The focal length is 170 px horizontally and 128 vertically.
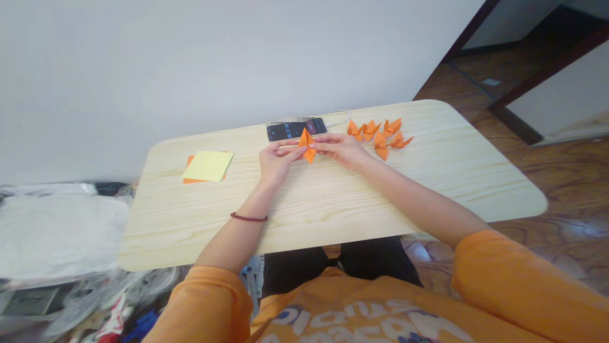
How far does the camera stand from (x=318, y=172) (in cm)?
37.0

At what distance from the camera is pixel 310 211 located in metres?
0.33

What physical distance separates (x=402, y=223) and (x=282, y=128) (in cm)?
37.2

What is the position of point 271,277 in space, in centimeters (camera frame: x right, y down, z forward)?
(-8.0, 33.8, 41.6)

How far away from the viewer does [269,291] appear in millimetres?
402

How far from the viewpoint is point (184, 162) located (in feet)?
1.35

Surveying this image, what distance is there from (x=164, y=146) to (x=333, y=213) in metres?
0.47

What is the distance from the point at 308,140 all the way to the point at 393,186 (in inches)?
7.09

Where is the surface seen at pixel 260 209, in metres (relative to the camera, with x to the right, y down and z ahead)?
(-0.073, 0.085, 0.290)

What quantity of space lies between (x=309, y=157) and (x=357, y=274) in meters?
0.39

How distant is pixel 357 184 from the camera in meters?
0.35

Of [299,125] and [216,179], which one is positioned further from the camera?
[299,125]

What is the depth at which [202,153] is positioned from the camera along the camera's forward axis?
16.62 inches

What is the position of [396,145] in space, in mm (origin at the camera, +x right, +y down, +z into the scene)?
(203, -75, 391)

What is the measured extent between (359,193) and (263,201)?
7.20 inches

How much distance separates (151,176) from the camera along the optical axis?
0.40 metres

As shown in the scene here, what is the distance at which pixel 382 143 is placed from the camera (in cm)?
38.0

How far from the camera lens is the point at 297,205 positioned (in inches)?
13.33

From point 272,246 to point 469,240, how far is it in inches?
11.30

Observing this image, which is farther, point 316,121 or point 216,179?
point 316,121
